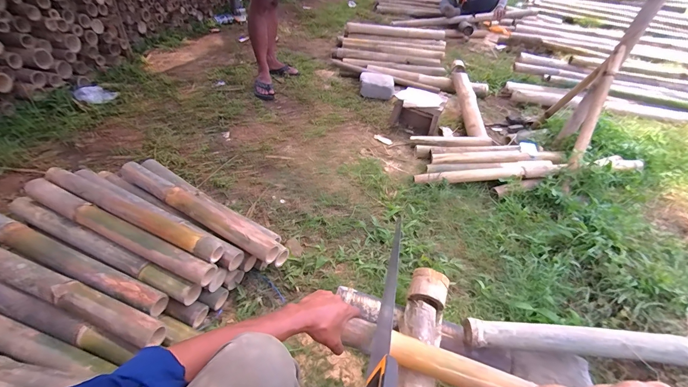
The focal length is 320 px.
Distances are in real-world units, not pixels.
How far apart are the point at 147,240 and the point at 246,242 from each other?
24.3 centimetres

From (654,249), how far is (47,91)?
2560 millimetres

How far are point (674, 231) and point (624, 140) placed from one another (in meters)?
0.57

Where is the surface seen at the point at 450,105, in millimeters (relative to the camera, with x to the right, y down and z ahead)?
(690, -568, 2034)

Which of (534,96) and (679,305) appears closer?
(679,305)

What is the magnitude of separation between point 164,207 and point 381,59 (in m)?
1.76

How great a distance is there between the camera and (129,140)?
1.37m

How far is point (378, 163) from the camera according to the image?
57.35 inches

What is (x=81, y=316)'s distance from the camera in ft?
2.37

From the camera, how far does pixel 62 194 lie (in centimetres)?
88.8

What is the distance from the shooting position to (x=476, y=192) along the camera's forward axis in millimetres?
1330

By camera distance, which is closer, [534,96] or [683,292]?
[683,292]

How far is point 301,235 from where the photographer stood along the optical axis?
42.85 inches

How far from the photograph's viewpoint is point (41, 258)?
0.80m

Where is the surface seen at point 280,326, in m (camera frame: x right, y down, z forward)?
(-0.105, 0.219, 0.520)

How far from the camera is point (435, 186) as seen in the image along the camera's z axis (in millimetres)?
1313

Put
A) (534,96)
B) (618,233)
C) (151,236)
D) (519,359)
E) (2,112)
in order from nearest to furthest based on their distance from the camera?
(519,359) < (151,236) < (618,233) < (2,112) < (534,96)

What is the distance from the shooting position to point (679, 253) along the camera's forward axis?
100.4 centimetres

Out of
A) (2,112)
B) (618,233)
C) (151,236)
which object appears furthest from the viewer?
(2,112)

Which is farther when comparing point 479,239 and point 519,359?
point 479,239

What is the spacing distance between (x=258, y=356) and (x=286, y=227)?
76.3 centimetres

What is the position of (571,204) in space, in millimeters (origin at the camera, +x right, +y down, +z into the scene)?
(851, 41, 1176)

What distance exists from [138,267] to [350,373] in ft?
1.96
